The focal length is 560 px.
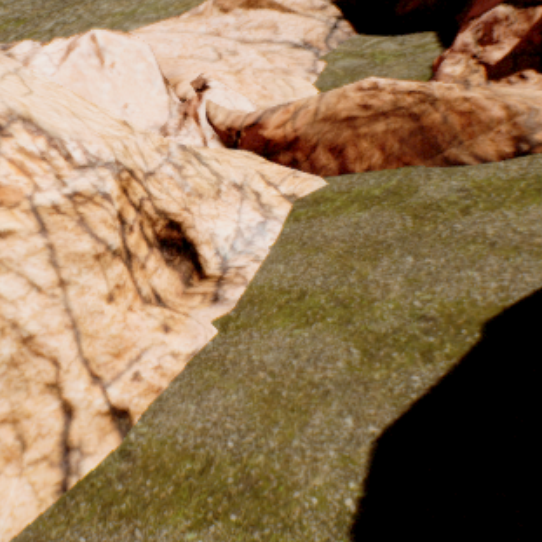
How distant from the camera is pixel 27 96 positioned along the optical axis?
8.24m

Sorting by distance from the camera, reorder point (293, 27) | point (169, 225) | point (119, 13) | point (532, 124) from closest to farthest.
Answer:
1. point (169, 225)
2. point (532, 124)
3. point (293, 27)
4. point (119, 13)

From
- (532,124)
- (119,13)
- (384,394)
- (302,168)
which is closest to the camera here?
(384,394)

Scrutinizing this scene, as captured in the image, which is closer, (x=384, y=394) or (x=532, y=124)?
(x=384, y=394)

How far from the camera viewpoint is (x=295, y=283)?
9.40 m

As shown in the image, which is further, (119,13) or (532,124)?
(119,13)

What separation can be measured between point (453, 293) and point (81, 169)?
557 centimetres

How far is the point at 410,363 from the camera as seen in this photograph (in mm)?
7559

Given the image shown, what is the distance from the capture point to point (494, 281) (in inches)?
322

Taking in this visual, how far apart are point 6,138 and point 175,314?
374cm

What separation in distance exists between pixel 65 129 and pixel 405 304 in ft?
18.5

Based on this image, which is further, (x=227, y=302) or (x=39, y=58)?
(x=39, y=58)

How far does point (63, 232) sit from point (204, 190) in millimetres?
3513

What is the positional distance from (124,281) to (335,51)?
14.1 metres

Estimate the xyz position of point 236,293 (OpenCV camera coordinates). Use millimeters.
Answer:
(-620, 331, 9575)

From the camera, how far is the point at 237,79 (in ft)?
54.4

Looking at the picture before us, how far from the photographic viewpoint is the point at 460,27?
16.5 meters

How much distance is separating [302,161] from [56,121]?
5.91 m

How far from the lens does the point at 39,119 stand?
7.87 m

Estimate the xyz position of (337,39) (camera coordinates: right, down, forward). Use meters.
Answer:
(2.43, -8.43, 19.70)

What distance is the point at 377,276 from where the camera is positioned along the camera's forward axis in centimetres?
907

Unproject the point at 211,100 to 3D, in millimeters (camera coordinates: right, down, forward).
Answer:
(-1545, -4497, 14146)

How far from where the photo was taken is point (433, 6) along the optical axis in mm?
19007
